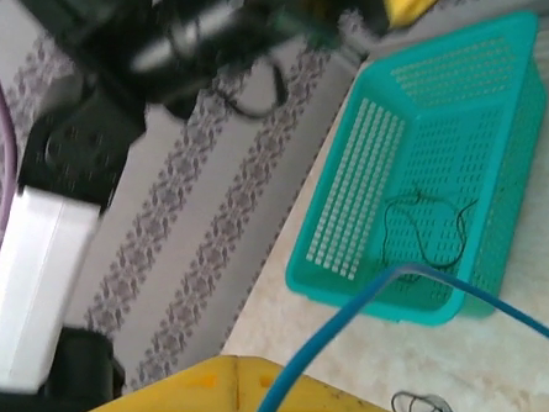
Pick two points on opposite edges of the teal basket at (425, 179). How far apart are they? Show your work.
Real span ≈ 25.0 cm
Edges: (335, 135), (526, 183)
Span in pixels = √((526 − 335)² + (183 − 135)²) = 197 px
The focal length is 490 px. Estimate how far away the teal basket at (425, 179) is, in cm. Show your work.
Distance = focal length × real span ÷ span in pixels = 490 × 25.0 ÷ 197 = 62.2 cm
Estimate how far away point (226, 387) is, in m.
0.077
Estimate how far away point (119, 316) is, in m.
0.846
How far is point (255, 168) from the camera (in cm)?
92.7
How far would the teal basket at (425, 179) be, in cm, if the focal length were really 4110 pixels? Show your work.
Distance = focal length × real span ÷ span in pixels = 4110 × 25.0 ÷ 197 = 521.6 cm
